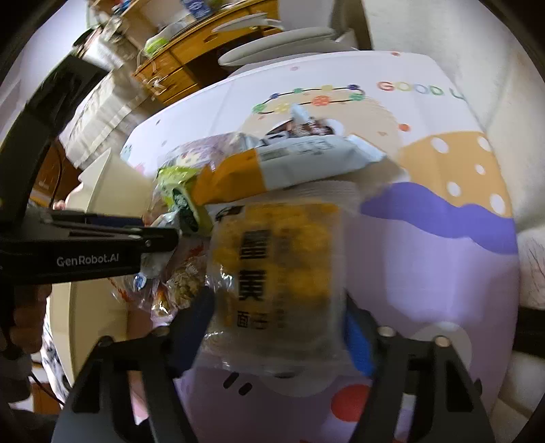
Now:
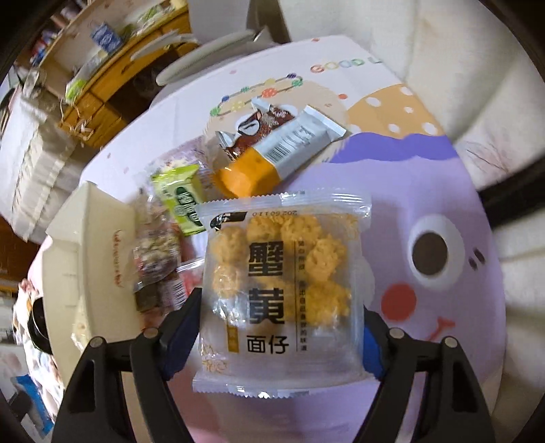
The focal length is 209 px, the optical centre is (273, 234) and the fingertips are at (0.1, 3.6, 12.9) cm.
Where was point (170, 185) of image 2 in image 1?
[168, 184]
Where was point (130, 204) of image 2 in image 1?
[151, 180]
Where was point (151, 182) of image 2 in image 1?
[160, 172]
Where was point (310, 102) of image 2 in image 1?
[361, 125]
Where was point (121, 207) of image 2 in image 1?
[140, 181]
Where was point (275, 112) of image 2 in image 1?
[314, 126]
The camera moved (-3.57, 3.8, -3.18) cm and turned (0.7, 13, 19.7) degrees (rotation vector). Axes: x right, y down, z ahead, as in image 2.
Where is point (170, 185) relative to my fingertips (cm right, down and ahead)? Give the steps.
Same point in image 1: (168, 184)
Lens distortion: large, but it mostly cancels out here
Corrected for the turn = (168, 184) rotated by (-0.7, -13, -19.7) degrees = (88, 232)
Disparity in x = 88 - 170 = -82 px
Pixels from centre = 88 - 273 = -185 px
Depth = (focal length * move right - pixels from centre * move ahead) / disparity = (209 * (-3.57) - (-185) * (-3.18)) / (-82) = (-746.13 - 588.3) / (-82) = -1334.43 / (-82) = 16.3 cm
Right of the camera: about -9.1 cm
Down from the camera: about -4.3 cm
From the fingertips = (right, down, depth) - fingertips = (-9.1, -4.3, 16.3) - (0.1, 3.6, 12.9) = (-9.2, -7.9, 3.4) cm
Between the fingers? no
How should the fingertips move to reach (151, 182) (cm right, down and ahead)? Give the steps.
Same point in image 1: (160, 172)
Lens distortion: large, but it mostly cancels out here
Corrected for the turn = (160, 172) rotated by (-0.7, -13, -19.7) degrees = (72, 222)
Disparity in x = 72 - 151 = -79 px
Pixels from centre = 72 - 273 = -201 px
Depth = (focal length * move right - pixels from centre * move ahead) / disparity = (209 * (-3.57) - (-201) * (-3.18)) / (-79) = (-746.13 - 639.18) / (-79) = -1385.31 / (-79) = 17.5 cm
Right of the camera: about -12.1 cm
Down from the camera: about -5.1 cm
From the fingertips = (right, down, depth) - fingertips = (-12.1, -5.1, 17.5) - (0.1, 3.6, 12.9) = (-12.2, -8.7, 4.6) cm
Between the fingers? no
